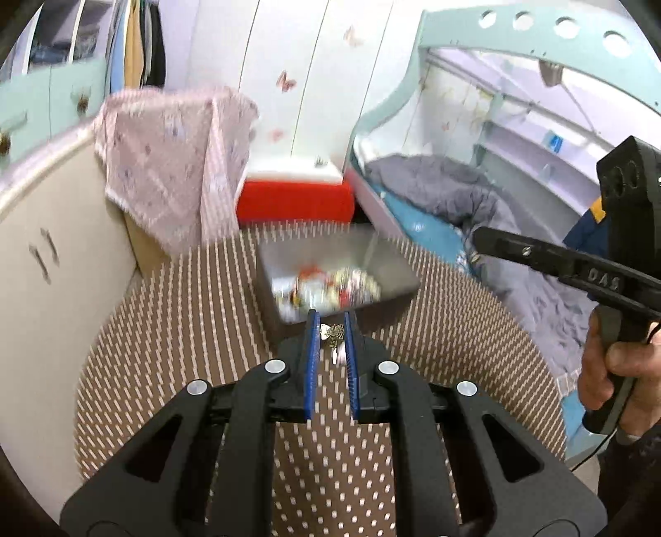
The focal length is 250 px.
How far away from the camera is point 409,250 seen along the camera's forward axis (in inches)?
15.52

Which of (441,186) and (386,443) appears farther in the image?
(441,186)

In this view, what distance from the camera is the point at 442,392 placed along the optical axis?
70 mm

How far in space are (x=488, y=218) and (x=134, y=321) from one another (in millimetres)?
1157

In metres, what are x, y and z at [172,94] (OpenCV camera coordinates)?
(-0.701, -0.709, 0.788)

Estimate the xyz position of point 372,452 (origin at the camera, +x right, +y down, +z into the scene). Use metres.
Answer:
(0.033, 0.161, 0.161)

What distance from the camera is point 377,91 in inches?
54.87

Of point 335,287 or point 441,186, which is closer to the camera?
point 335,287

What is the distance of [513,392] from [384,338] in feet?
0.605

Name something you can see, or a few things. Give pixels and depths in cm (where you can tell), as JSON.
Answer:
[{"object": "pink printed cloth", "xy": [174, 165], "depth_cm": 73.0}, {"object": "small gold charm", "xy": [333, 331]}]

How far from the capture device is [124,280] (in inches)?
33.58

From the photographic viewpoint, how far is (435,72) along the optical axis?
134.0 cm

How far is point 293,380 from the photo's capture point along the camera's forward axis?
7.6 cm

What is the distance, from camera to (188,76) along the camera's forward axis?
1.018 meters

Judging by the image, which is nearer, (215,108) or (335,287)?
(335,287)

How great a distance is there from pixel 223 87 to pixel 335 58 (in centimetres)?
67.5

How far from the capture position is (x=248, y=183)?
4.147 ft

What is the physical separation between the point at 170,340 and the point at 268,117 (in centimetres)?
149.9
